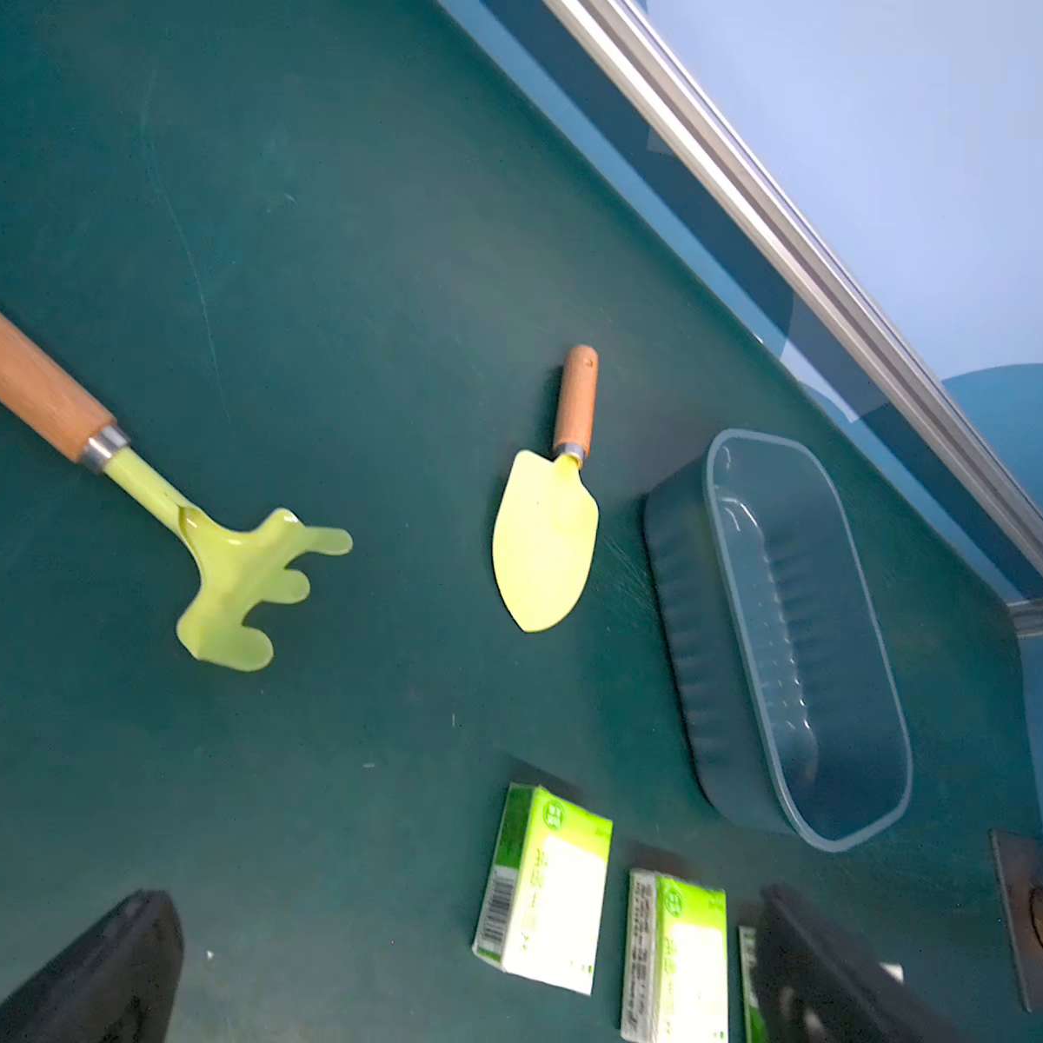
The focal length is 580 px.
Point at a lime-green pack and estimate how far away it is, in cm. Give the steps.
Location: (540, 918)
Edge pixels: (489, 874), (601, 899)
Span in pixels = sqrt((601 - 489)^2 + (899 - 874)^2) = 115 px
Real span: about 5.4 cm
Depth = focal length * real span / span in pixels = 580 * 5.4 / 115 = 27.2 cm
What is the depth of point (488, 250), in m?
0.38
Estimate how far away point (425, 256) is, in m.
0.35
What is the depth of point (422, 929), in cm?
25.5
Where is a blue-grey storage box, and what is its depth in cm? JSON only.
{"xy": [771, 627], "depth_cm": 44.4}
